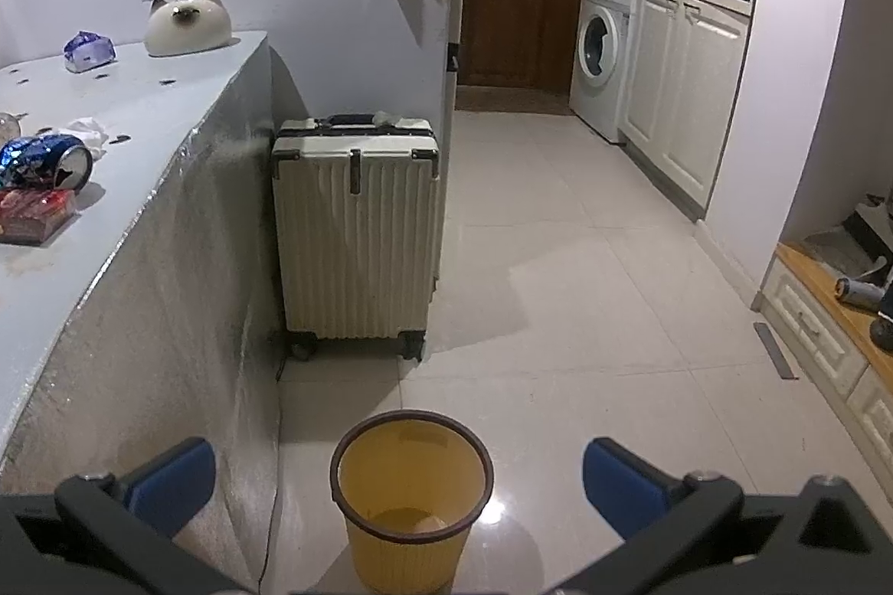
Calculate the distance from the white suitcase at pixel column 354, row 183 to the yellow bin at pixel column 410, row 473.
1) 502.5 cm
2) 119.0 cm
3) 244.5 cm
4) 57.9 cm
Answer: 4
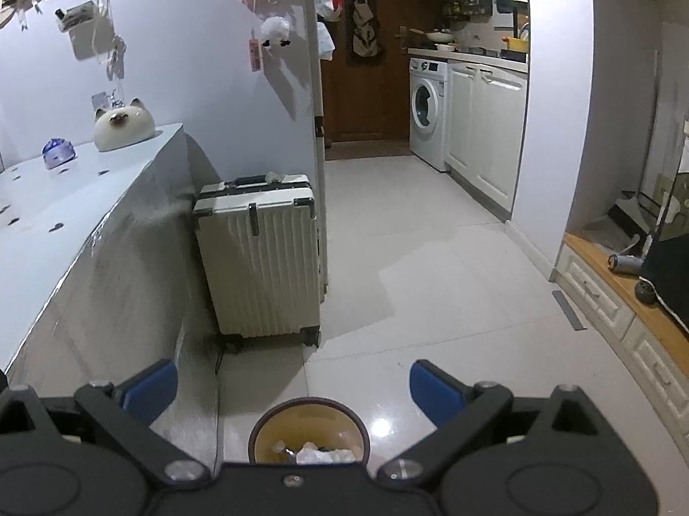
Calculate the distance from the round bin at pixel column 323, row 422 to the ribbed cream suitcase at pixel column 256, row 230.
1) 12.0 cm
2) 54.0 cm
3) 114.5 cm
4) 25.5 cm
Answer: 2
